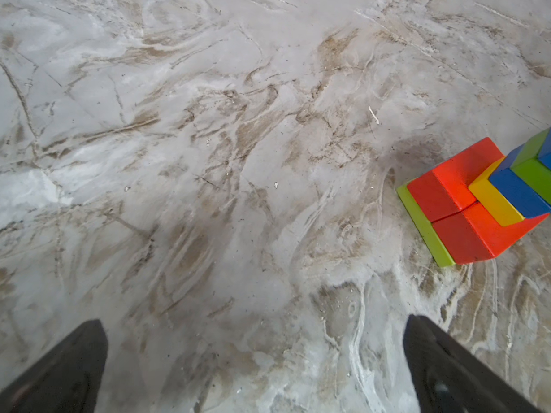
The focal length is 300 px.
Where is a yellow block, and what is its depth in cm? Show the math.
Position in the image: (506, 215)
Endpoints: (485, 170), (504, 226)
Apparent size = sqrt((504 - 485)^2 + (226 - 170)^2) = 59 px
Real size: about 3.4 cm
Distance from the camera = focal length * real size / apparent size = 300 * 3.4 / 59 = 17.3 cm
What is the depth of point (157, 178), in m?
0.212
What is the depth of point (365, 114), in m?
0.264
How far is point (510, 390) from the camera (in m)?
0.063
